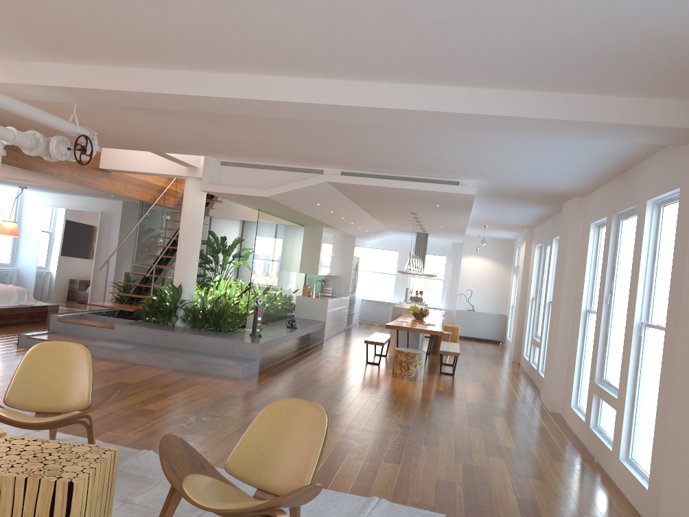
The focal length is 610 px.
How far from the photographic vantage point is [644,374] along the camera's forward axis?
4829 millimetres

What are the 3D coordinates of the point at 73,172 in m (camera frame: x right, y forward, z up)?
(-3.84, 8.61, 1.21)

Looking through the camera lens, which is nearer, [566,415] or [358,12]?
[358,12]

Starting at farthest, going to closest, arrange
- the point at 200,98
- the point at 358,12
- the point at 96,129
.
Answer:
the point at 96,129
the point at 200,98
the point at 358,12

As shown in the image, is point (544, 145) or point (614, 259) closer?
point (544, 145)

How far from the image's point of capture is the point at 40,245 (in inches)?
505

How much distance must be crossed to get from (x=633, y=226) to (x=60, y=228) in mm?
11220

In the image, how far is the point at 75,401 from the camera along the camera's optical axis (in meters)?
4.23

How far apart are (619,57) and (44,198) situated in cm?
1251

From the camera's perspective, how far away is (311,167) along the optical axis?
762cm

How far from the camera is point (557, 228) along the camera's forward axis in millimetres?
9339

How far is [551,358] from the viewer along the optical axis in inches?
311

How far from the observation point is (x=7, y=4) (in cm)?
352

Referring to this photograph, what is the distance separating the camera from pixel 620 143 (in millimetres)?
4711

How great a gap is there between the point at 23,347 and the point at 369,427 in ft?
15.9

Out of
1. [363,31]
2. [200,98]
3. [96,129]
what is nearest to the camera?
[363,31]

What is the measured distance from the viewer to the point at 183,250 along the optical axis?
8957mm

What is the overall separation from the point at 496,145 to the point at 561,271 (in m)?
3.20

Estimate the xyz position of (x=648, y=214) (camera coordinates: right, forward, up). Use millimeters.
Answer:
(2489, 4988, 360)

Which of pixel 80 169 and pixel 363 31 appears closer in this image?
pixel 363 31

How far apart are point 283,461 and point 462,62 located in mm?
2496

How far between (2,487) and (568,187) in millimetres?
6259

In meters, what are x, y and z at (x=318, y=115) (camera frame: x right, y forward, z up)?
(-0.20, 4.58, 1.08)
